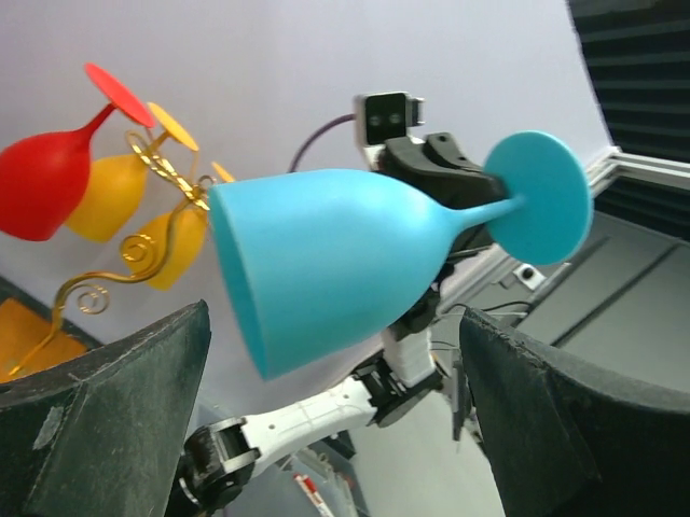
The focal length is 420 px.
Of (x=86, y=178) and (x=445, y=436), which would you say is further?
(x=445, y=436)

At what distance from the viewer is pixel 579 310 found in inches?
111.18

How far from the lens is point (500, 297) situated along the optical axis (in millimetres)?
854

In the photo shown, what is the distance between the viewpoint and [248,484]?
727 mm

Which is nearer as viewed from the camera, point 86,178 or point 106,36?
point 86,178

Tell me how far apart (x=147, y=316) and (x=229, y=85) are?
40.3 cm

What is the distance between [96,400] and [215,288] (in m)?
0.678

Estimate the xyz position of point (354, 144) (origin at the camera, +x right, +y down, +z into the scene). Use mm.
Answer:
(28, -192, 694)

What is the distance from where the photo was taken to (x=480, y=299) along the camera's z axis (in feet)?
2.796

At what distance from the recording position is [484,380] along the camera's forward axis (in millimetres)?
119

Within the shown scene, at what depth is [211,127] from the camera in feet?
2.069

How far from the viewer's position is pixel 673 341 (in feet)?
7.683

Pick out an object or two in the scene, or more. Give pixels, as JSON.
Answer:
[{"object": "blue wine glass", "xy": [333, 270]}, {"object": "red glass", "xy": [43, 183]}]

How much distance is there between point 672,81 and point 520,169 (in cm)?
244.5

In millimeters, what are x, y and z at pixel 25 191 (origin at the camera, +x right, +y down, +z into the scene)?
(-290, -65, 389)

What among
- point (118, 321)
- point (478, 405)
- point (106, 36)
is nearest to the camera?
point (478, 405)

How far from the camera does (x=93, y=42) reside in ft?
1.837

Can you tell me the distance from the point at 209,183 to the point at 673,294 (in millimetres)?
2953
